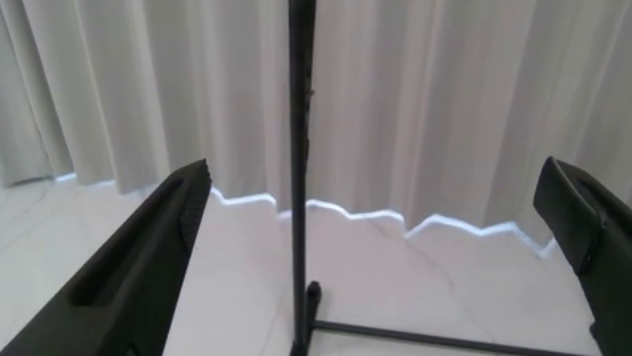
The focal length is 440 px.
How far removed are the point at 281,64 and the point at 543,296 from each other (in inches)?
38.21

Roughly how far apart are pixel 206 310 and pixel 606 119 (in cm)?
116.8

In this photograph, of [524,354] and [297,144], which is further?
[524,354]

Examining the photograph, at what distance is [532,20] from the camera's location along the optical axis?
3.483 ft

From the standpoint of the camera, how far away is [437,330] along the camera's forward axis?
1.044 meters

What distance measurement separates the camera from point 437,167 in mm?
1311

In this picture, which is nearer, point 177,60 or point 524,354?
point 524,354

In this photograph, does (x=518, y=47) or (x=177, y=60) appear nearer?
(x=518, y=47)

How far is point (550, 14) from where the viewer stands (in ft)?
3.450

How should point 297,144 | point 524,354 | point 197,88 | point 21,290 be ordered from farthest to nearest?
point 197,88 → point 21,290 → point 524,354 → point 297,144

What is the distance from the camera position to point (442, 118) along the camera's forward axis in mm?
1235

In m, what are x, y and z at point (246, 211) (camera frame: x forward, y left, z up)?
(1.429, 0.223, -0.110)

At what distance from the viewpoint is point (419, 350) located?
98.6 cm

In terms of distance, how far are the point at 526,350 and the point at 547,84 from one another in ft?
2.276

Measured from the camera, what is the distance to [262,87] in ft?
4.276

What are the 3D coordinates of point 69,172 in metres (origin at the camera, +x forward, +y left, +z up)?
(1.558, 0.865, 0.019)

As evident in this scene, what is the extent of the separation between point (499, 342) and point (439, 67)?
28.53 inches

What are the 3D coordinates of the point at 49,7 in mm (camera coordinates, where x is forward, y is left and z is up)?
(1260, 753, 484)

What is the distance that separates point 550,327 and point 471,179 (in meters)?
0.473

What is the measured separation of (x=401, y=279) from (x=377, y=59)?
618mm

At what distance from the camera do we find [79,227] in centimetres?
135.5

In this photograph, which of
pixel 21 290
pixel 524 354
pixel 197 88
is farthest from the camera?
pixel 197 88

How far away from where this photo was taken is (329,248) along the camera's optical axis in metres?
1.298
